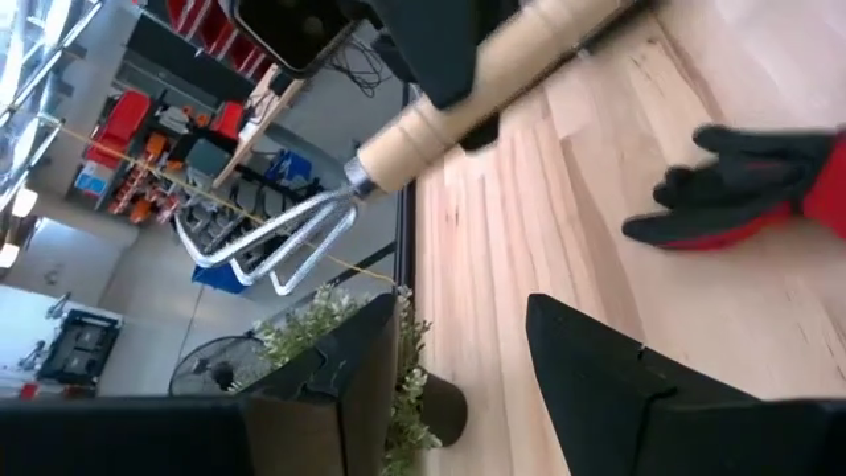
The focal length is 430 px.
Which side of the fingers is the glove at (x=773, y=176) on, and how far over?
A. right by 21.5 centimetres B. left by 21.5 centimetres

A

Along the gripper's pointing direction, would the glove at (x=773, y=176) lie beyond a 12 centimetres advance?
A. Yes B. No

A

